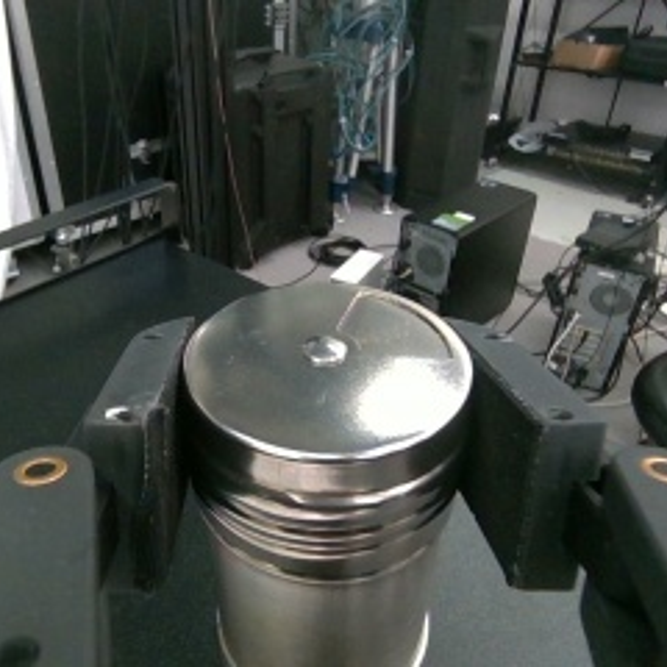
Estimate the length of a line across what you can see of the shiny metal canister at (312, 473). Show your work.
Actual size ≈ 3.5 cm
Edges: (190, 473), (457, 473)
Size in pixels = 457 - 190 = 267 px
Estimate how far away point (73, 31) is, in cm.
167.9
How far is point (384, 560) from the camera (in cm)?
7.3
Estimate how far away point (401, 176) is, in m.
2.337
